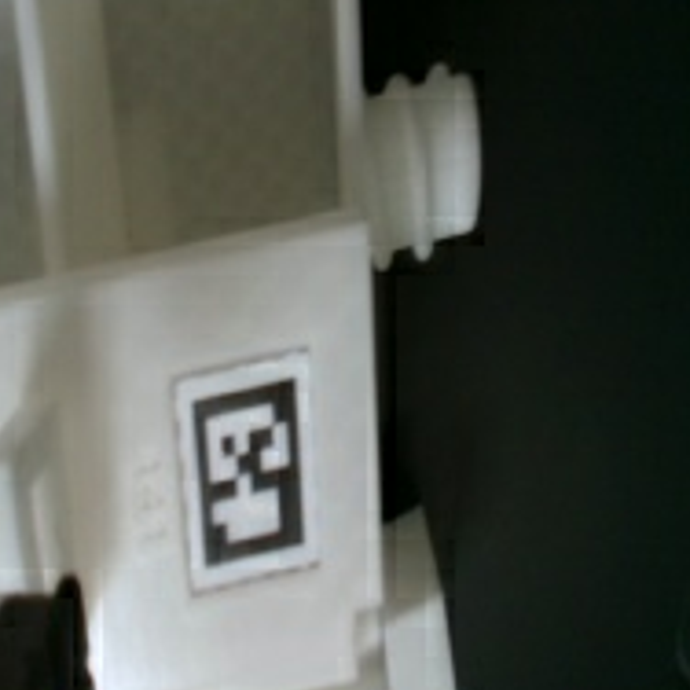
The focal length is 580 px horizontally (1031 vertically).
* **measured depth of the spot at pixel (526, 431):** 17.7 cm
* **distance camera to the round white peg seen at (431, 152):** 12.2 cm
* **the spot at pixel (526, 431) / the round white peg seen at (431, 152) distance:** 7.7 cm
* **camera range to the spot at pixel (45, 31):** 11.5 cm
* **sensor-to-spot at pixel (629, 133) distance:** 16.5 cm
